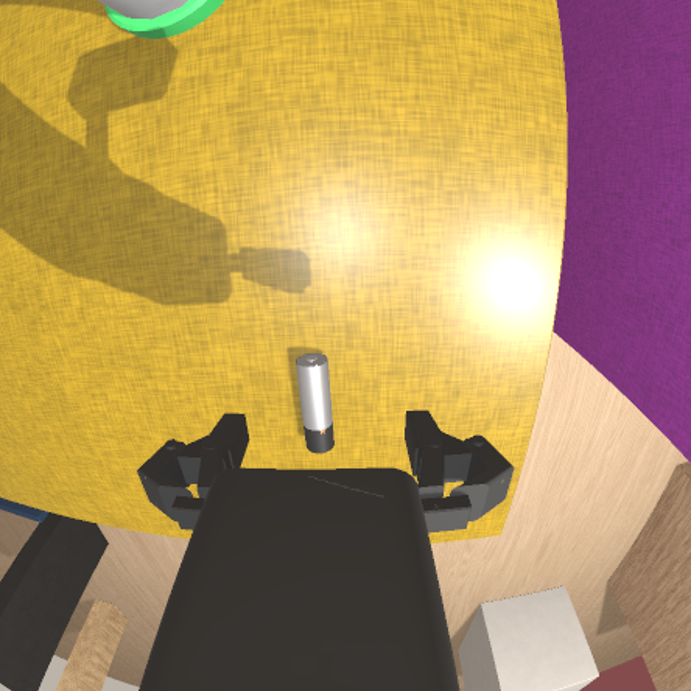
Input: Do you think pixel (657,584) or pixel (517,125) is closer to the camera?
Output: pixel (517,125)
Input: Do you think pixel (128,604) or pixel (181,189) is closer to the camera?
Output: pixel (181,189)
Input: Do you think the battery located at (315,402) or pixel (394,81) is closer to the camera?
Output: pixel (394,81)
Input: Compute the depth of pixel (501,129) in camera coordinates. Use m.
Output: about 0.197 metres
